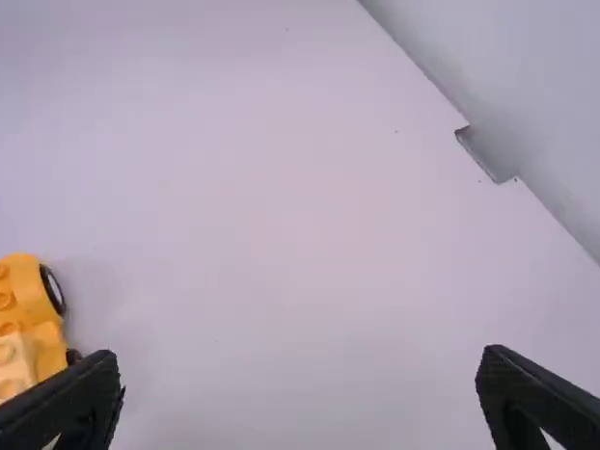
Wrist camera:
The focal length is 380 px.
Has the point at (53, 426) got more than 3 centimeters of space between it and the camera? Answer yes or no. Yes.
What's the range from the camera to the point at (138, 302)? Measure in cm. 21.5 centimeters.
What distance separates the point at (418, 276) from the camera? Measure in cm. 27.0 centimeters.
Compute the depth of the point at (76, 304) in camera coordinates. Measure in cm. 20.7 centimeters.
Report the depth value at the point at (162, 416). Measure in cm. 19.1 centimeters.
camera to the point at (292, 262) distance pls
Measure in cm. 25.1 centimeters.
